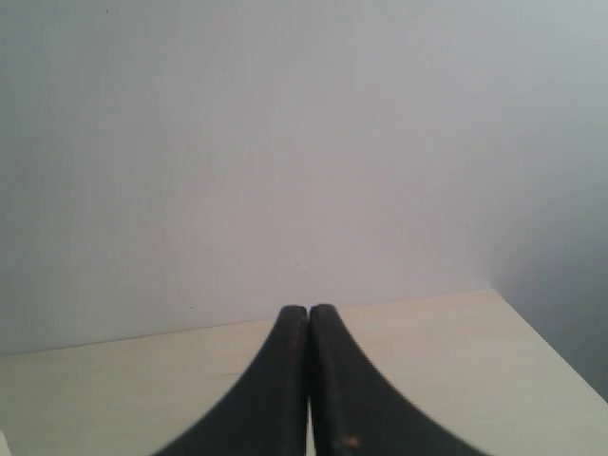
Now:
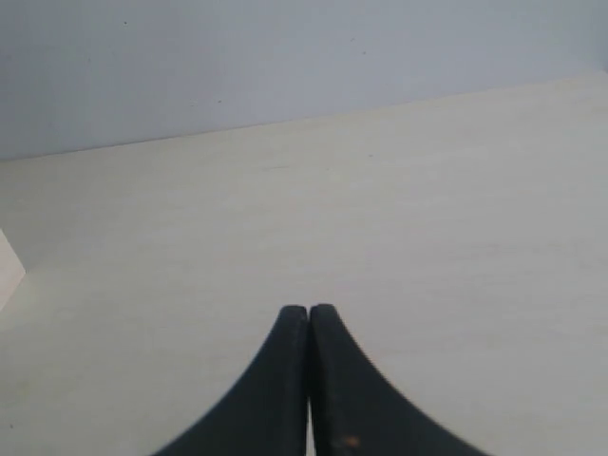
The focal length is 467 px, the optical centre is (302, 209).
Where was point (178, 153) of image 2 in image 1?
[154, 356]
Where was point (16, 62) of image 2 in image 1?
[29, 281]
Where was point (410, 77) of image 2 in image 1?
[344, 292]
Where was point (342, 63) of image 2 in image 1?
[291, 281]
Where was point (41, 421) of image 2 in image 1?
out of view
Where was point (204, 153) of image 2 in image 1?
[176, 357]
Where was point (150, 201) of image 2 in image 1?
[128, 409]
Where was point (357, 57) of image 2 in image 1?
[302, 278]
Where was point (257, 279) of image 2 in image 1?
out of view
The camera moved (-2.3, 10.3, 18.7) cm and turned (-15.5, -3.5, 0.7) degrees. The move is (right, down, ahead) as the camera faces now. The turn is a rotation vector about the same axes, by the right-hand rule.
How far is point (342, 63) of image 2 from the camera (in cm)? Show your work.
In image 1: (291, 281)
Lens distortion: small
Without the rotation = (291, 281) rotated by (15.5, 3.5, -0.7) degrees = (320, 154)
Shift in y = 154 - 63 = 91 px
Pixels from centre = 154 - 209 = -55 px
Depth = (focal length * move down - pixels from centre * move ahead) / shift = (467 * 10.3 - (-55) * 18.7) / 91 = (4810.1 - (-1028.5)) / 91 = 5838.6 / 91 = 64.2 cm
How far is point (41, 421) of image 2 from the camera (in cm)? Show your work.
In image 1: out of view, so can't triangulate
Depth by eye ≈ 32.0 cm
